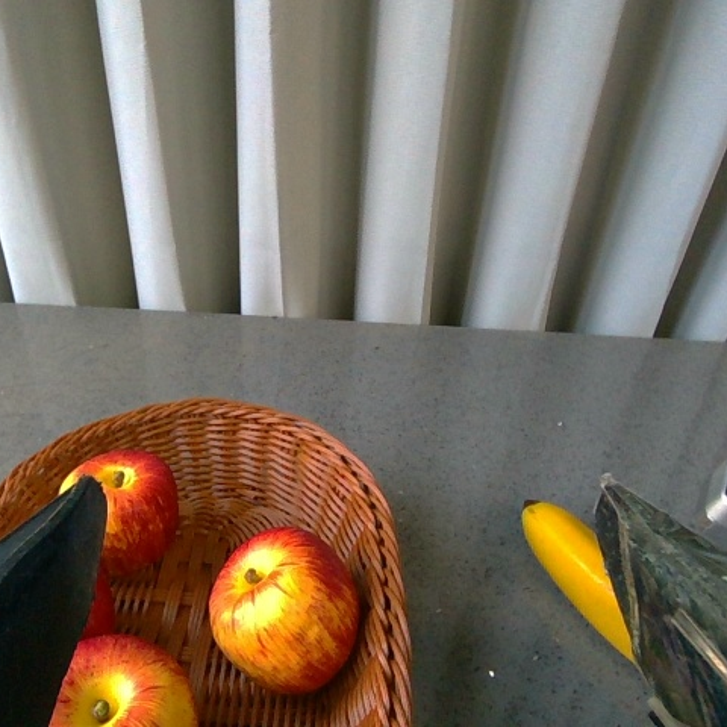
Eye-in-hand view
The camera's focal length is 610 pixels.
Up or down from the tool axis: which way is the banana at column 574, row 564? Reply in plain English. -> For pointing at the banana at column 574, row 564, the required vertical shift in the end effector's frame is down.
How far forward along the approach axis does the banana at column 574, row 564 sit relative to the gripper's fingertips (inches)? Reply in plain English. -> Depth-wise, along the approach, the banana at column 574, row 564 lies in front of the fingers by 7.0 inches.
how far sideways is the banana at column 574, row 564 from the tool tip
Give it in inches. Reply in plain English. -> Measured left/right from the fingertips, the banana at column 574, row 564 sits 6.4 inches to the right.
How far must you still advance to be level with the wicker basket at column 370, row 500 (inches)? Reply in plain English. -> Along the tool axis, the wicker basket at column 370, row 500 sits beyond the tool tip by 7.1 inches.
